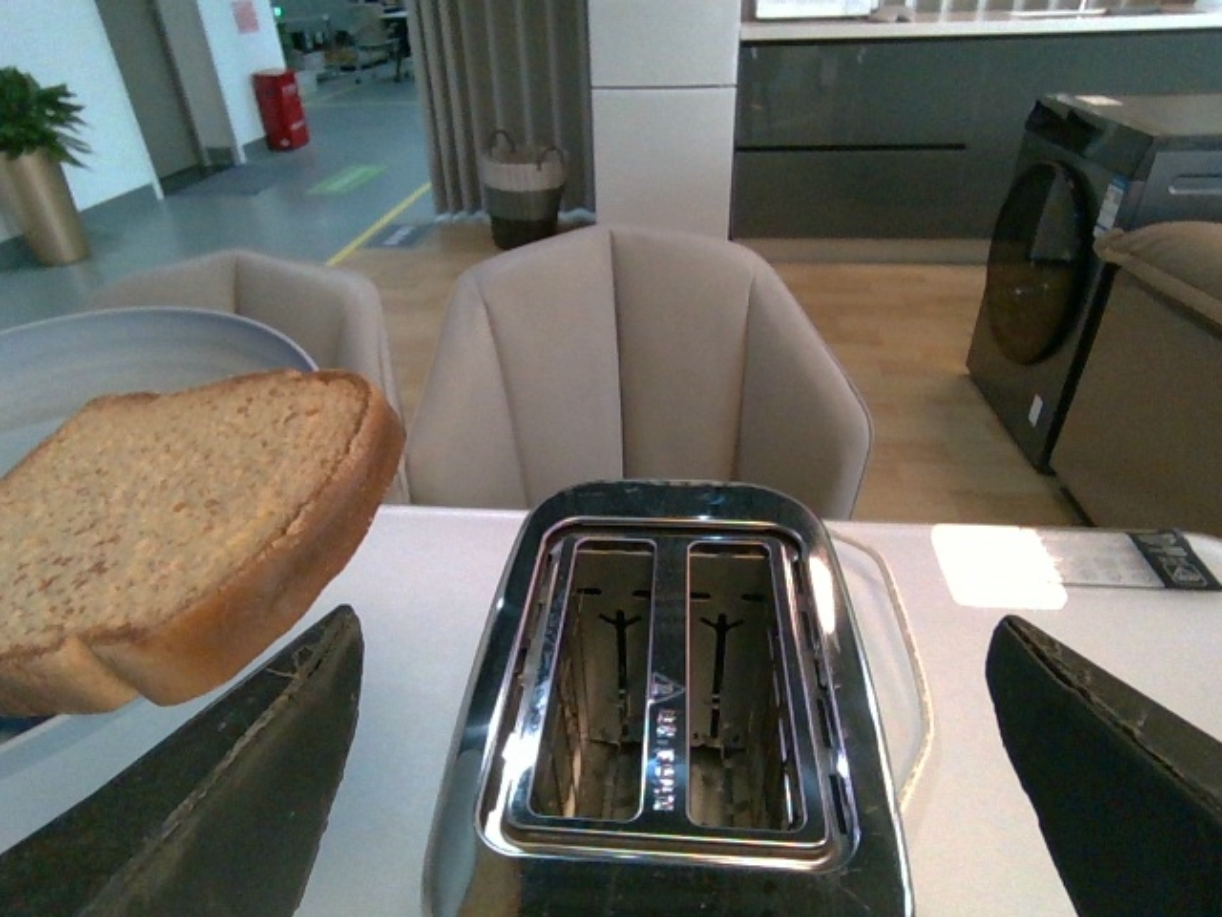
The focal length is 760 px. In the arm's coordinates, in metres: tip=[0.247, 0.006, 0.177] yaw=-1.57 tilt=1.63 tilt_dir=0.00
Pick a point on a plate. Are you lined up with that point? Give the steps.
Plate: pixel (115, 352)
Where the gripper would land if it went straight down: below the image
Offset right in the image ≈ -0.205 m
Offset up in the image ≈ 0.206 m
Image right, in the arm's axes = (cos(yaw), sin(yaw)) = (cos(-1.57), sin(-1.57)) = (0.001, -1.000)
Image up, in the arm's axes = (-sin(yaw), cos(yaw)) = (1.000, 0.001)
Move = offset right · image right + offset up · image up = -0.205 · (0.001, -1.000) + 0.206 · (1.000, 0.001) = (0.206, 0.205) m
New position = tip + move = (0.247, 0.006) + (0.206, 0.205) = (0.453, 0.211) m
Distance to move = √(0.206² + 0.205²) = 0.291 m
Lined up (within 0.02 m)? 0.291 ≥ 0.02, so no
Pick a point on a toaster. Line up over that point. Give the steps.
Toaster: pixel (669, 709)
Where the gripper would land if it went straight down: below the image
Offset right in the image ≈ 0.008 m
Offset up in the image ≈ 0.128 m
Image right, in the arm's axes = (cos(yaw), sin(yaw)) = (cos(-1.57), sin(-1.57)) = (0.001, -1.000)
Image up, in the arm's axes = (-sin(yaw), cos(yaw)) = (1.000, 0.001)
Move = offset right · image right + offset up · image up = 0.008 · (0.001, -1.000) + 0.128 · (1.000, 0.001) = (0.128, -0.008) m
New position = tip + move = (0.247, 0.006) + (0.128, -0.008) = (0.375, -0.002) m
Distance to move = √(0.128² + (-0.008)²) = 0.128 m
Already lined up (within 0.02 m)? 0.128 ≥ 0.02, so no
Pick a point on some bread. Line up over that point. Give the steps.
Bread: pixel (174, 526)
Where the gripper would land if it went straight down: below the image
Offset right in the image ≈ -0.121 m
Offset up in the image ≈ 0.086 m
Image right, in the arm's axes = (cos(yaw), sin(yaw)) = (cos(-1.57), sin(-1.57)) = (0.001, -1.000)
Image up, in the arm's axes = (-sin(yaw), cos(yaw)) = (1.000, 0.001)
Move = offset right · image right + offset up · image up = -0.121 · (0.001, -1.000) + 0.086 · (1.000, 0.001) = (0.086, 0.121) m
New position = tip + move = (0.247, 0.006) + (0.086, 0.121) = (0.333, 0.127) m
Distance to move = √(0.086² + 0.121²) = 0.148 m
Already lined up (within 0.02 m)? 0.148 ≥ 0.02, so no
